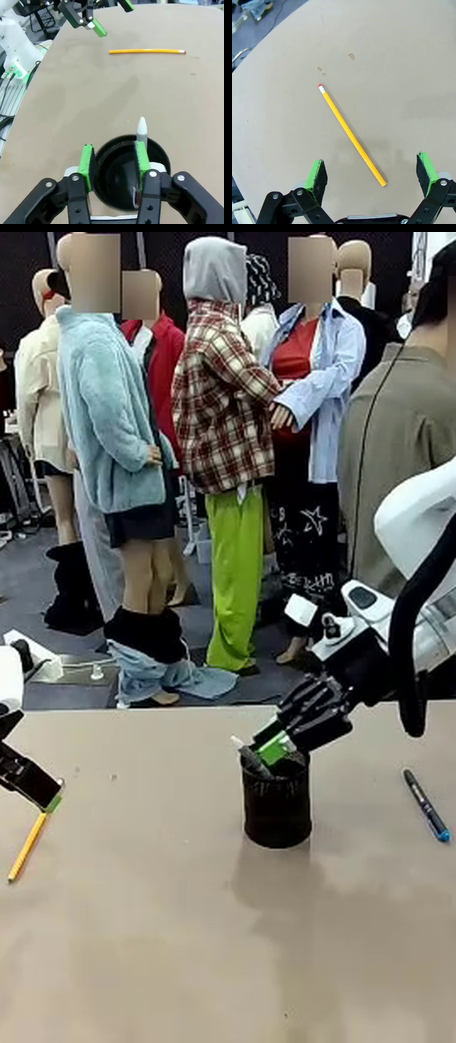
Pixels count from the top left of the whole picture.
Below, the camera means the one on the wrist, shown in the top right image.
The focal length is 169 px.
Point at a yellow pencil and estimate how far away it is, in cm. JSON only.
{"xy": [352, 135], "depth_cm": 24.6}
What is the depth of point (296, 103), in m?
0.27
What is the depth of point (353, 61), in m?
0.26
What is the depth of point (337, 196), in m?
0.24
